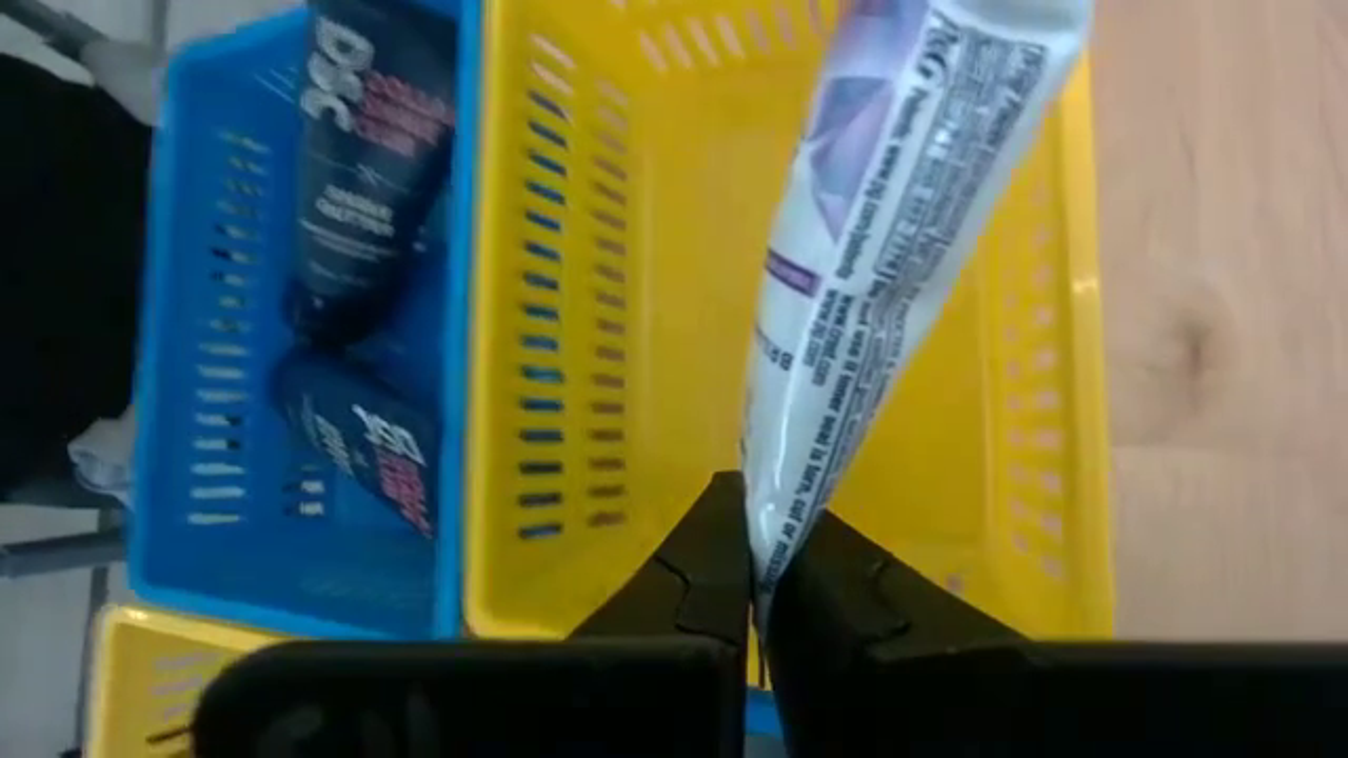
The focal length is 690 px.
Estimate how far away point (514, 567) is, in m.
0.143
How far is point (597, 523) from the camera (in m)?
0.168
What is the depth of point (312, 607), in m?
0.159
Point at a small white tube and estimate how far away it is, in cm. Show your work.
Position in the image: (896, 232)
Edge pixels: (771, 232), (934, 320)
Size in pixels = sqrt((934 - 771)^2 + (320 - 232)^2) = 185 px
True size ≈ 1.9 cm
Depth = focal length * true size / size in pixels = 690 * 1.9 / 185 = 7.1 cm
